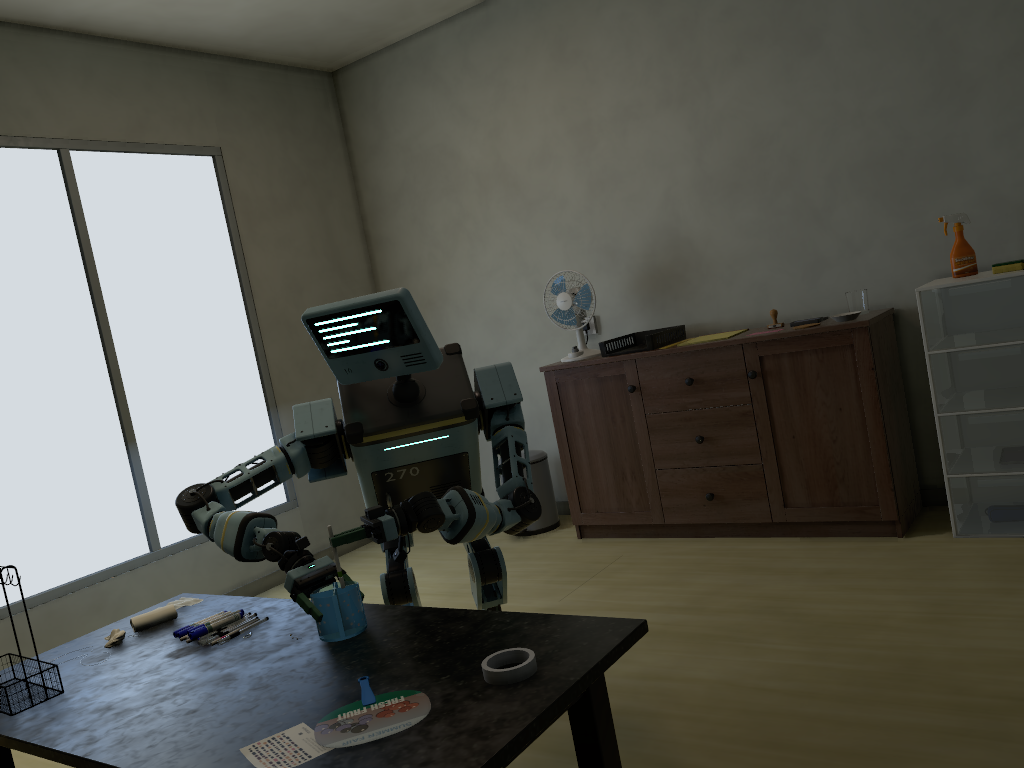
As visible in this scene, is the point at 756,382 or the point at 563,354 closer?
the point at 756,382

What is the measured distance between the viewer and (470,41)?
13.977ft

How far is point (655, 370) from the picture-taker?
3.543m

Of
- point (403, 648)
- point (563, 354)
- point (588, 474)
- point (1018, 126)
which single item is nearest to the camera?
point (403, 648)

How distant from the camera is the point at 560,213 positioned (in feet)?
13.600

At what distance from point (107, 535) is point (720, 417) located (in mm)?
2516

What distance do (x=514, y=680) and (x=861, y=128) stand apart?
2734mm

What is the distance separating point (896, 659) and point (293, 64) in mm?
3952

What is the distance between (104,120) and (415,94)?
1524 mm

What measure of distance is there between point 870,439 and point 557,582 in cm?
127.5

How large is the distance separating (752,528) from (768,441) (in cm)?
38.0

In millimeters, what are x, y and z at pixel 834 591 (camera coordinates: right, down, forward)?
(1024, 659, 2760)

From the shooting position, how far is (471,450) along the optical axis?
234.8 cm

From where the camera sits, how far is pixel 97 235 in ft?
11.946

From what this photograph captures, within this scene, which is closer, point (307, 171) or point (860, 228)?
point (860, 228)

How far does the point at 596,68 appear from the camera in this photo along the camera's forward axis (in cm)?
390.9

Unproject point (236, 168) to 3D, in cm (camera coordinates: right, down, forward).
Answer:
(-133.6, -104.5, 421.7)

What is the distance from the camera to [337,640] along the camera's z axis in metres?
1.840

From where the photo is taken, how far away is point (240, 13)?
12.342 ft

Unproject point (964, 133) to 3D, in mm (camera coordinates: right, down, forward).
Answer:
(1636, -906, 3144)

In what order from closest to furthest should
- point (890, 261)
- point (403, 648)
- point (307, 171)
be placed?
point (403, 648) → point (890, 261) → point (307, 171)

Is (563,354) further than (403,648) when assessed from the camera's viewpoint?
Yes

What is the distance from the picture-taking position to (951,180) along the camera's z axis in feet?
10.477
